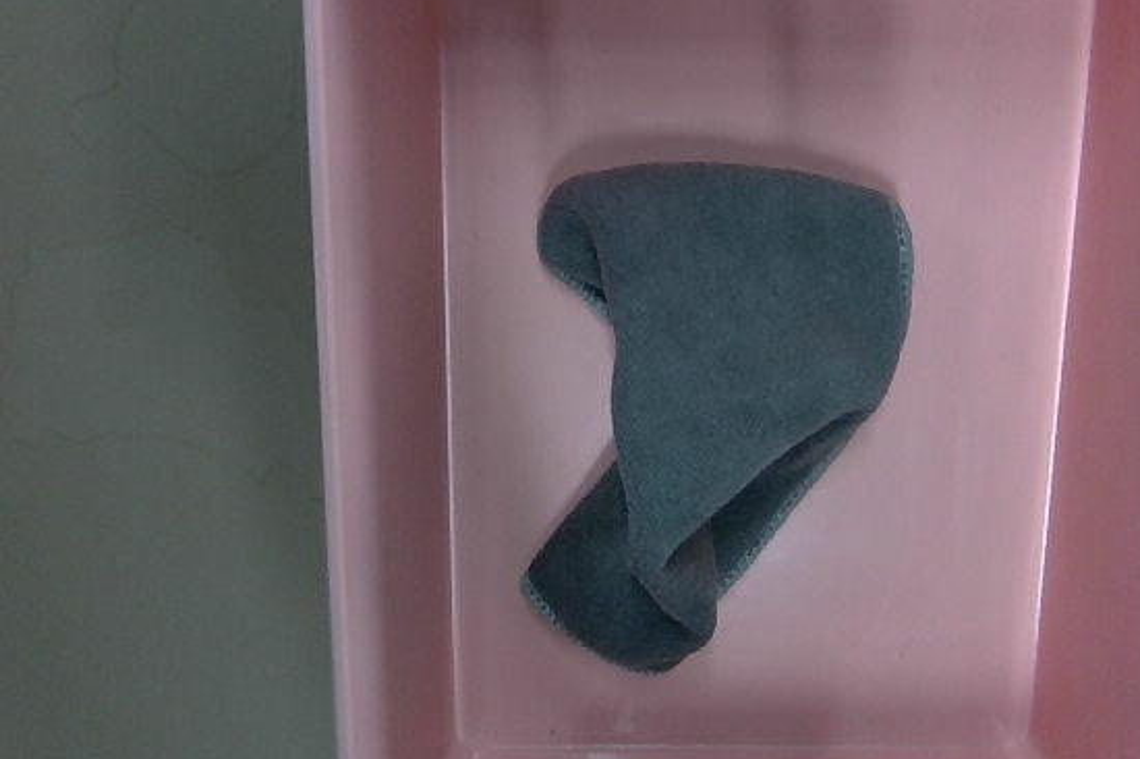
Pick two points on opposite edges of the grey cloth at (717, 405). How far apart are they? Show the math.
Physical size ~ 17.3 cm
Edge pixels: (707, 638), (729, 166)
Size in the image = sqrt((729 - 707)**2 + (638 - 166)**2) = 473 px
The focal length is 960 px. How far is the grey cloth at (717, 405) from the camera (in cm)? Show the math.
Distance = focal length * physical size / size in the image = 960 * 17.3 / 473 = 35.1 cm
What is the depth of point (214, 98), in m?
0.33
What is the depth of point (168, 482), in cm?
35.2
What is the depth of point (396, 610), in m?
0.29
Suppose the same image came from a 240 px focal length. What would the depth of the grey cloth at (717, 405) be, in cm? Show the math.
Distance = focal length * physical size / size in the image = 240 * 17.3 / 473 = 8.8 cm
